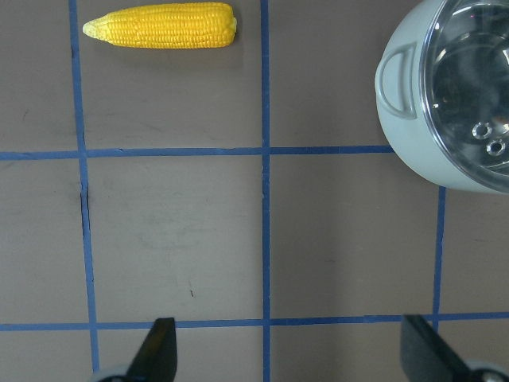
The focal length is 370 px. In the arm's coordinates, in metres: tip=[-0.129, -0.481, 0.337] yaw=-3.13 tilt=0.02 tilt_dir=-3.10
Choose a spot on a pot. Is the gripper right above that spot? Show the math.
Pot: pixel (413, 134)
Going straight down, the gripper lands at: (261, 209)
Error right in the picture ≈ 0.157 m
Error up in the picture ≈ 0.091 m
Picture right, in the arm's axes = (cos(yaw), sin(yaw)) = (cos(-3.13), sin(-3.13)) = (-1.000, -0.012)
Picture up, in the arm's axes = (-sin(yaw), cos(yaw)) = (0.012, -1.000)
Move = error right × picture right + error up × picture up = 0.157 × (-1.000, -0.012) + 0.091 × (0.012, -1.000) = (-0.156, -0.093) m
New position = tip + move = (-0.129, -0.481) + (-0.156, -0.093) = (-0.285, -0.574) m
Distance to move = √((-0.156)² + (-0.093)²) = 0.182 m
Lined up (within 0.02 m)? 0.182 ≥ 0.02, so no
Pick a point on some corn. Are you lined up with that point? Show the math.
Corn: pixel (163, 26)
Going straight down, the gripper lands at: (261, 209)
Error right in the picture ≈ -0.111 m
Error up in the picture ≈ 0.220 m
Picture right, in the arm's axes = (cos(yaw), sin(yaw)) = (cos(-3.13), sin(-3.13)) = (-1.000, -0.012)
Picture up, in the arm's axes = (-sin(yaw), cos(yaw)) = (0.012, -1.000)
Move = error right × picture right + error up × picture up = -0.111 × (-1.000, -0.012) + 0.220 × (0.012, -1.000) = (0.114, -0.219) m
New position = tip + move = (-0.129, -0.481) + (0.114, -0.219) = (-0.015, -0.700) m
Distance to move = √(0.114² + (-0.219)²) = 0.247 m
Lined up (within 0.02 m)? 0.247 ≥ 0.02, so no
